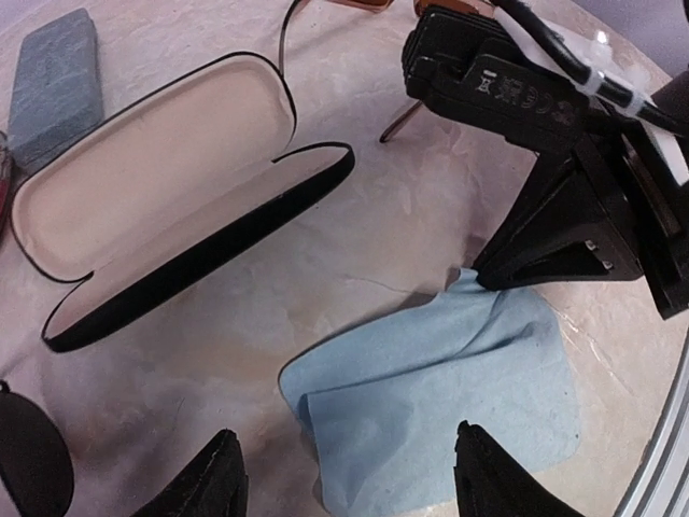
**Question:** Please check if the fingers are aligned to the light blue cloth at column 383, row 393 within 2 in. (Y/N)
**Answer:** Y

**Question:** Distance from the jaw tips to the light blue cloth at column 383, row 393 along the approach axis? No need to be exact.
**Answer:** 2 in

